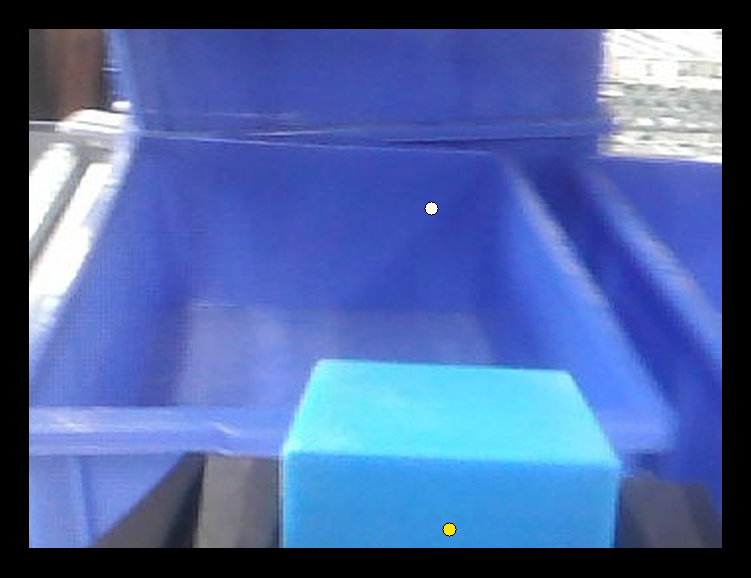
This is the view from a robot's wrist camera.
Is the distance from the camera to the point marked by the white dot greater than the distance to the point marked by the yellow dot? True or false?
true

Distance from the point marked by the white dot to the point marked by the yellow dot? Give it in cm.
85

